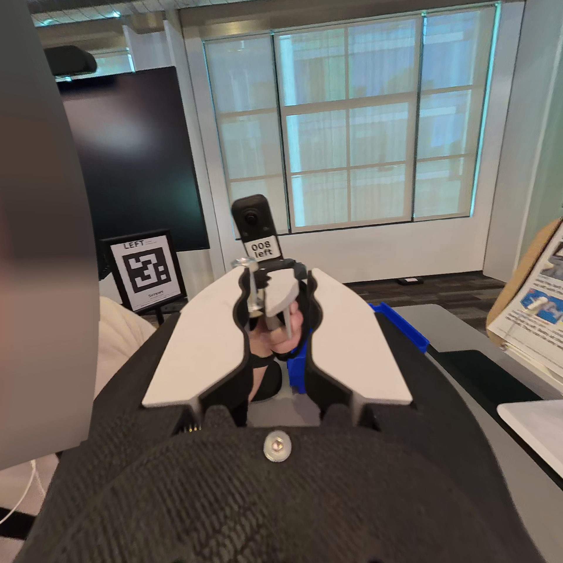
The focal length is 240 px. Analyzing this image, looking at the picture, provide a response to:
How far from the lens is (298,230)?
9.930 ft

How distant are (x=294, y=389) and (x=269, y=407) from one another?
0.071m

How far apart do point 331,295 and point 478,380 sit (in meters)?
0.598

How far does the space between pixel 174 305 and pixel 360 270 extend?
2.266 meters

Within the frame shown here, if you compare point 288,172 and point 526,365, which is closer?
point 526,365

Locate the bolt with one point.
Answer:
[252,289]

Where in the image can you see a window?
(350, 122)

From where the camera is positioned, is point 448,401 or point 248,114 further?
point 248,114

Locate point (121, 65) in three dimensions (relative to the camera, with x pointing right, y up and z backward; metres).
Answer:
(-1.658, 2.236, -2.449)

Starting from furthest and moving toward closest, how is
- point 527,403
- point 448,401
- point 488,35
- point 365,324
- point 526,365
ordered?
1. point 488,35
2. point 527,403
3. point 526,365
4. point 365,324
5. point 448,401

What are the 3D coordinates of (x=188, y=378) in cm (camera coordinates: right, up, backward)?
(-2.7, -2.8, -6.8)

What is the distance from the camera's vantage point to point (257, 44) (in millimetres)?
2439

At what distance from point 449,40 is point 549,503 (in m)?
3.756

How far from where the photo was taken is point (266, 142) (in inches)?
107.37

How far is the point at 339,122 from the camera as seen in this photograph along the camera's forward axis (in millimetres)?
2666

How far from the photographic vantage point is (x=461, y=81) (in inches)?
99.95

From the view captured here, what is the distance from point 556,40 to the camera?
2065mm

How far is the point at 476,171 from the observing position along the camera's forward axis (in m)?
2.747

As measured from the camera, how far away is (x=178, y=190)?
140.9 cm
